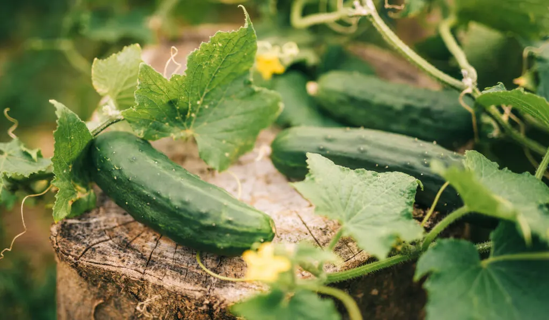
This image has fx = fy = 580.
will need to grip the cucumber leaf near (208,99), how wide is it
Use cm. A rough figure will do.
Around 9 cm.
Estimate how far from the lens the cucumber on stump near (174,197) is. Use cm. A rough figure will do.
Around 32 cm.
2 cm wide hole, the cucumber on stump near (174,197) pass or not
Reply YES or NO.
NO.
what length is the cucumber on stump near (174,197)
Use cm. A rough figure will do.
Around 11 cm.
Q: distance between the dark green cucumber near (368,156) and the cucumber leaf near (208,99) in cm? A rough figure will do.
Around 11 cm.
